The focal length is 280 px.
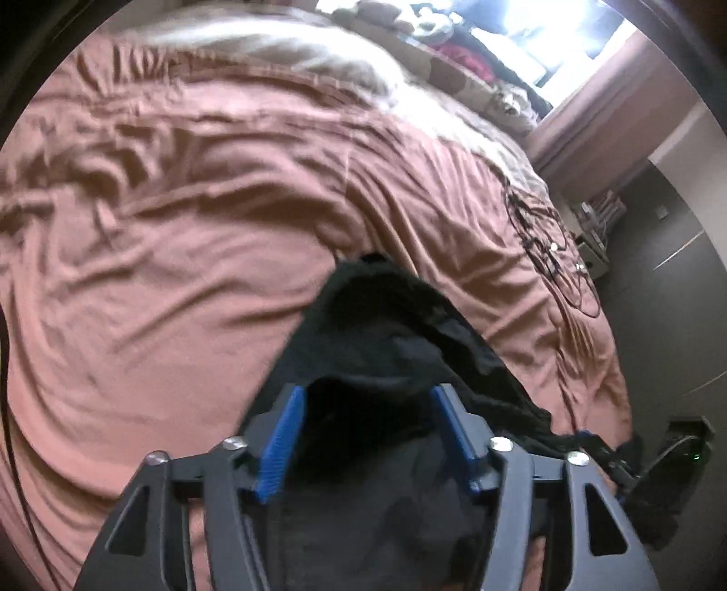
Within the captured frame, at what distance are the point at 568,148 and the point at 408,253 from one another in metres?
1.345

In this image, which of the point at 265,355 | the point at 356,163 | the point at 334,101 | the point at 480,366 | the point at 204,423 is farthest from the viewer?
the point at 334,101

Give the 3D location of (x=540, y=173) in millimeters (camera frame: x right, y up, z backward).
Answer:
(880, 707, -1077)

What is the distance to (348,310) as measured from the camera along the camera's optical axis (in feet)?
0.834

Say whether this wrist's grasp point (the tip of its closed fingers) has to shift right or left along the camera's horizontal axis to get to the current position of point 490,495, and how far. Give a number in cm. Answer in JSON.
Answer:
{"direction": "right", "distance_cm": 3.3}

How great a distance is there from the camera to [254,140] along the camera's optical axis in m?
0.281

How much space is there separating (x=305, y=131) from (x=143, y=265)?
0.291 metres

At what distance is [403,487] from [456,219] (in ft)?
1.067

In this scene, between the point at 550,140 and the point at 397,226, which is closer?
the point at 397,226

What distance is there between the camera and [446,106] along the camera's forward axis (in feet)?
2.607

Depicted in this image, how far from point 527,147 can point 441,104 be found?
569mm

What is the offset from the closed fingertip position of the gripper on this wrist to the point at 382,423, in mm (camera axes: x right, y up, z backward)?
(12, -41, -53)

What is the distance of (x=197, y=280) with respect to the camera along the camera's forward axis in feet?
0.695

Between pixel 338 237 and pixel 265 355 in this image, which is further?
pixel 338 237

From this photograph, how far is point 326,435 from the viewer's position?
174mm

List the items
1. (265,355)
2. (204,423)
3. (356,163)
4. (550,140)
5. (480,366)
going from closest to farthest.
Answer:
(204,423), (265,355), (480,366), (356,163), (550,140)

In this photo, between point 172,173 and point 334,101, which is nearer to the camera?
point 172,173

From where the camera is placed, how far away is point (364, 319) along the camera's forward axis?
0.845 feet

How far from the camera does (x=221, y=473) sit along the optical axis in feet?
0.187

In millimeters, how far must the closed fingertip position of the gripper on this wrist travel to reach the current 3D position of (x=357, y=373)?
100

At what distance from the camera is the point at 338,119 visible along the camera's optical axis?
40.1 centimetres

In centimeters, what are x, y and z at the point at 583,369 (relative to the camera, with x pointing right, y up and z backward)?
(42.2, -10.7, -41.5)

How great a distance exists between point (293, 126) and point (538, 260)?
49.1cm

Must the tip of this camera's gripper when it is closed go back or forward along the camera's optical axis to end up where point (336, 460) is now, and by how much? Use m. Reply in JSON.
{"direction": "forward", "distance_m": 0.037}

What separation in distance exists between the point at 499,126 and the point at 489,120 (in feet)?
0.192

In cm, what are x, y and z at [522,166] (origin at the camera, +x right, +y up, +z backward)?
(54.5, 51.4, -76.4)

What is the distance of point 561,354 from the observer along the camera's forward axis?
1.292 feet
